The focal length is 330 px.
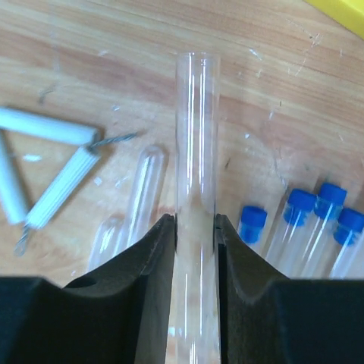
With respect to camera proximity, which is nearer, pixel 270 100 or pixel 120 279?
pixel 120 279

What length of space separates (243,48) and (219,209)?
0.081 meters

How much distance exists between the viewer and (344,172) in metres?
0.160

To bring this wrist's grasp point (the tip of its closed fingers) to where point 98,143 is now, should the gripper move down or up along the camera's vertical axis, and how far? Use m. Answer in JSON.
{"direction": "up", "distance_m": 0.038}

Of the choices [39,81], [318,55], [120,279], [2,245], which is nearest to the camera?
[120,279]

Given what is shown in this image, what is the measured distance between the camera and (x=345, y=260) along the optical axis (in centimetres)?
16.5

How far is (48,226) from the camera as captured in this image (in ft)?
0.618

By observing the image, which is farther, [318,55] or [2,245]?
[2,245]

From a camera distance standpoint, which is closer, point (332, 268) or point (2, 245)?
point (332, 268)

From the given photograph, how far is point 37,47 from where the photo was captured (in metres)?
0.170

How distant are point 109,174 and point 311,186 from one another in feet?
0.348

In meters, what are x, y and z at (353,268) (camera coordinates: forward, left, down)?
(0.165, -0.090, 0.046)

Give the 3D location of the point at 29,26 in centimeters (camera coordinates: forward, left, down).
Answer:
(16.9, 7.6, -7.8)

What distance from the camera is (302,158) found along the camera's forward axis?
16.1cm

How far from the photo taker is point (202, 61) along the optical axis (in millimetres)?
159

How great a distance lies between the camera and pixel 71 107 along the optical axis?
174 mm

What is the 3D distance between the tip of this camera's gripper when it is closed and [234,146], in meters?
0.045

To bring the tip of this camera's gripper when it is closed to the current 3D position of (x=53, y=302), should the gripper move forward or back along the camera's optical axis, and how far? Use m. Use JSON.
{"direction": "back", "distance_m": 0.114}

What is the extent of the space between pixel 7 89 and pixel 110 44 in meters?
0.060

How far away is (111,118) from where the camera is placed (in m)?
0.172

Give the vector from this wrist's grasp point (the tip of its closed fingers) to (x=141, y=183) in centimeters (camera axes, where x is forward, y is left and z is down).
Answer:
(2.7, 2.8, -1.8)

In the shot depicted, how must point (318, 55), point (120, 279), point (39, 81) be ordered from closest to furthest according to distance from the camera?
point (120, 279) < point (318, 55) < point (39, 81)

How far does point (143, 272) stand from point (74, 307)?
1.80 inches

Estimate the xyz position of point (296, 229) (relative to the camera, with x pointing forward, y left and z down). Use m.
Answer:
(0.166, -0.060, 0.025)

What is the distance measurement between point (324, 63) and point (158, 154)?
0.094 metres

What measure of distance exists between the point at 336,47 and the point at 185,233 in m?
0.119

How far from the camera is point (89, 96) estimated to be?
0.562 ft
